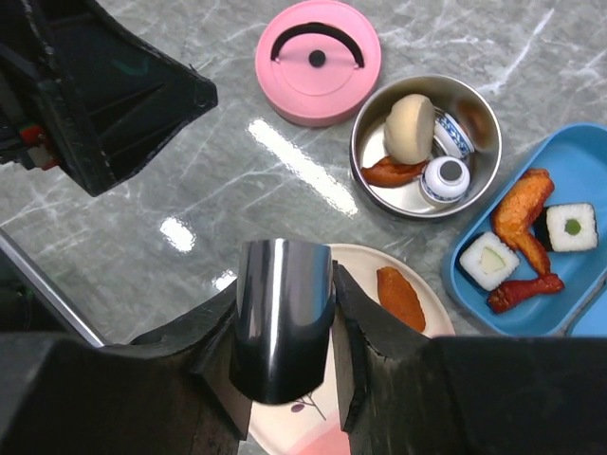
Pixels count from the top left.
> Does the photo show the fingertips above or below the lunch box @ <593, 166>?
Below
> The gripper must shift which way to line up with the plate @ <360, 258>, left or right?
Right
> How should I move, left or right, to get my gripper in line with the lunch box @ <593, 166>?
Right
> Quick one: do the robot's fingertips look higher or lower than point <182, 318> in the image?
Higher
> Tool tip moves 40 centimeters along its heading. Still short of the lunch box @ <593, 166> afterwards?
No
